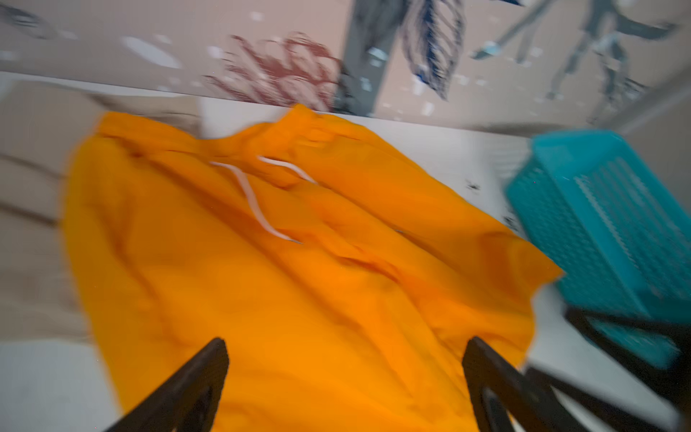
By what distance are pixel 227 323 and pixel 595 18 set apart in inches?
26.27

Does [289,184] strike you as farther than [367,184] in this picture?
No

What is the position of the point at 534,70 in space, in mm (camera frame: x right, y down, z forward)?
(358, -247, 457)

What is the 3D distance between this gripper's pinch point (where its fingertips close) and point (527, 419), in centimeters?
5.7

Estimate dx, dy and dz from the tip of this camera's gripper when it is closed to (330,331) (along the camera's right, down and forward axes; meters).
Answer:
(-0.014, 0.073, 0.173)

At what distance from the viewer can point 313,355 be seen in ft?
0.85

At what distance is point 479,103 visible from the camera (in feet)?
1.67

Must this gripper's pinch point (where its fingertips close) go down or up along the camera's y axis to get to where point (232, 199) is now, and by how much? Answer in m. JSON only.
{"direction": "up", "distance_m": 0.063}

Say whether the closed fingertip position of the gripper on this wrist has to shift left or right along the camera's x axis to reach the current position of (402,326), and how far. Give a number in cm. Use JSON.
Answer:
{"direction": "right", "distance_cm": 7.2}

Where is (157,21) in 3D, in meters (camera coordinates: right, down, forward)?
(-0.253, -0.239, 0.328)

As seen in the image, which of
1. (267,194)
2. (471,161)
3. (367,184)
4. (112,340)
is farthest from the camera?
(471,161)

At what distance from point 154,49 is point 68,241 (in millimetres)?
279

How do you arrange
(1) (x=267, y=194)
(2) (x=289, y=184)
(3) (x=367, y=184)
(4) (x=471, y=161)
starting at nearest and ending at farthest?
(1) (x=267, y=194) → (2) (x=289, y=184) → (3) (x=367, y=184) → (4) (x=471, y=161)

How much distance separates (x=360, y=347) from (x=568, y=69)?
59.7 centimetres

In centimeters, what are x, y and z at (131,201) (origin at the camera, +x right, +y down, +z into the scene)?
(-20.9, -0.9, 24.0)

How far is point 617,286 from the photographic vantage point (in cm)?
32.3

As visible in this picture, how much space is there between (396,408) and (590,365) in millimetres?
341

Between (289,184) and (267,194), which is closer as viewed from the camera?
(267,194)

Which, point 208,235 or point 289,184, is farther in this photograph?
point 289,184

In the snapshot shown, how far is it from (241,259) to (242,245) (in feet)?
0.05

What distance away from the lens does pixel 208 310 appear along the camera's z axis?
0.796ft

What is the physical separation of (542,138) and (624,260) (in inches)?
11.91

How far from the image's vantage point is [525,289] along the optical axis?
370mm

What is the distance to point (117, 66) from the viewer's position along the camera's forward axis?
0.37 meters

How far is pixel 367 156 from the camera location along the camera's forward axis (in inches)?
15.70

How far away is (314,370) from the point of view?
0.26m

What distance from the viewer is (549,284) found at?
41.8 centimetres
